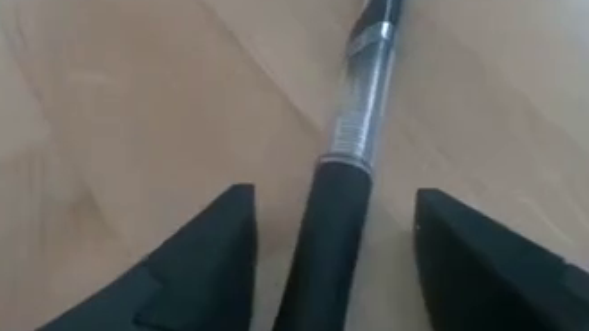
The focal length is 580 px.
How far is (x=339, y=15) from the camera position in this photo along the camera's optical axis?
0.390ft

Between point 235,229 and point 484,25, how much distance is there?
71 millimetres

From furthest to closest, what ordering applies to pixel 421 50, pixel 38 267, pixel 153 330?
pixel 421 50, pixel 38 267, pixel 153 330

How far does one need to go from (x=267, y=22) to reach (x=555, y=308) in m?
0.08

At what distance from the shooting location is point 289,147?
0.10 m

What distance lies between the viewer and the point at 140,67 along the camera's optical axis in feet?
0.35

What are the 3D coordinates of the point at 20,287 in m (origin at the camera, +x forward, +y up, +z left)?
(0.084, -0.017, 0.039)

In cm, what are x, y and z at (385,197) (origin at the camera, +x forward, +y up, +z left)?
(9.7, -0.5, -1.5)

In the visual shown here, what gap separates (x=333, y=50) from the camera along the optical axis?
11.3 cm

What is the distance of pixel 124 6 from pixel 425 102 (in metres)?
0.06

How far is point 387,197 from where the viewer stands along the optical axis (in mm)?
97

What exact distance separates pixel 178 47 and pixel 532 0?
0.08 meters

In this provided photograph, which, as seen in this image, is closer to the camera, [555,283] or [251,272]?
[555,283]

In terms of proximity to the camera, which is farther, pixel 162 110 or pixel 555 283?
pixel 162 110

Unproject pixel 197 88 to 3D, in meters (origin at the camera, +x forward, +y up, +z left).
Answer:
(0.104, 0.014, 0.017)

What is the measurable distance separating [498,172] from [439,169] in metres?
0.01

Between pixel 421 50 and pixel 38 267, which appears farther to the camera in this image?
pixel 421 50

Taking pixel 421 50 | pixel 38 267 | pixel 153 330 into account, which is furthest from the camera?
pixel 421 50

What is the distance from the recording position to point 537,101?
0.361 feet

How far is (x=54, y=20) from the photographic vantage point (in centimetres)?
11.2

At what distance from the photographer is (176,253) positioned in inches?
2.99

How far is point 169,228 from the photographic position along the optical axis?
0.297 feet

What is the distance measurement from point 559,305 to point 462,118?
0.05 m
